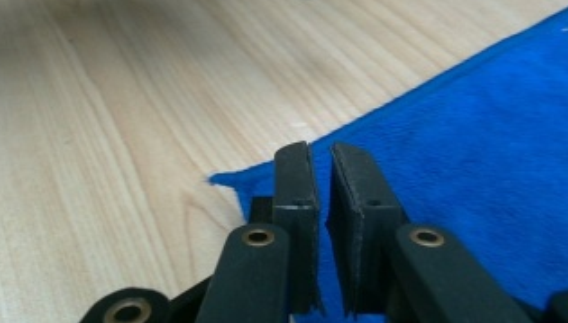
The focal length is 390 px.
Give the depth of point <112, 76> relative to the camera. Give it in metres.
around 0.181 metres
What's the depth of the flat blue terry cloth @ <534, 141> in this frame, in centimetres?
around 14.7 centimetres
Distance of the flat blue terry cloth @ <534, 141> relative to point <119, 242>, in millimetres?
around 156 millimetres
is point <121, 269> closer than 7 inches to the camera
yes
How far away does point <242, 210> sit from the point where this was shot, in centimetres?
around 14.1 centimetres
